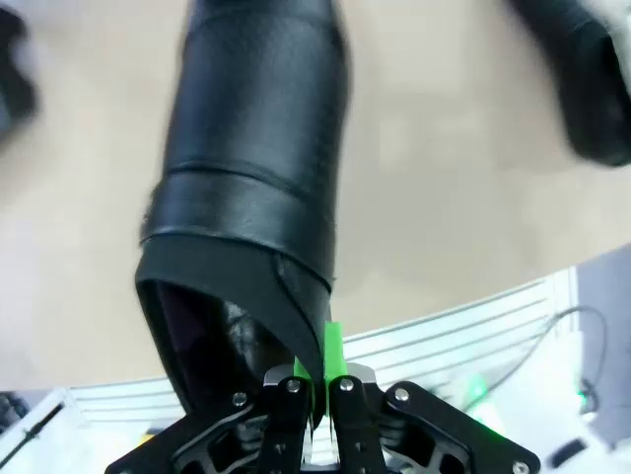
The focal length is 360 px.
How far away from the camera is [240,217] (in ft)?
0.33

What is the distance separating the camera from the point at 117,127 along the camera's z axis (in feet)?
1.05

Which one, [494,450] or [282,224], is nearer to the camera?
[494,450]

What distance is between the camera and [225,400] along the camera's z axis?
0.10m

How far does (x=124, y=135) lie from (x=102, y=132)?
0.105ft

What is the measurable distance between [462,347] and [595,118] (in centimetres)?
37.6

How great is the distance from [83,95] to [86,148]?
61 mm

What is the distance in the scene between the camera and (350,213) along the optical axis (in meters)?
0.33

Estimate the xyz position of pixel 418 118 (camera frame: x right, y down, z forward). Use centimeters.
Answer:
(9.1, -11.1, 29.8)

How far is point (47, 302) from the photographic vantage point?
38.7cm

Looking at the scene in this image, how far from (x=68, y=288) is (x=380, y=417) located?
43.6cm

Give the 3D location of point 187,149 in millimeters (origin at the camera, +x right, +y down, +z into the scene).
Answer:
(-41, -30, 106)

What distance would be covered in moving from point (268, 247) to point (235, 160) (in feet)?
0.09

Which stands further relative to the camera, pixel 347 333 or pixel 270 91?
pixel 347 333

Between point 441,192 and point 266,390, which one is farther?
point 441,192

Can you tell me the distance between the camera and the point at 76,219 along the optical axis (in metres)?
0.35

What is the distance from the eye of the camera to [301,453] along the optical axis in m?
0.08

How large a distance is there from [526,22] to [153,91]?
377 mm

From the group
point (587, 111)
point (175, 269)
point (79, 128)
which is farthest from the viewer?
point (79, 128)

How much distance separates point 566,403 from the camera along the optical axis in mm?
383

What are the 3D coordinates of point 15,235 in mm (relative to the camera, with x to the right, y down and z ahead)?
(-414, -12, 366)

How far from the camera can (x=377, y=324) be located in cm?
35.0

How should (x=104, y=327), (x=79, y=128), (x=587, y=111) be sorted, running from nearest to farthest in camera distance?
(x=587, y=111)
(x=79, y=128)
(x=104, y=327)
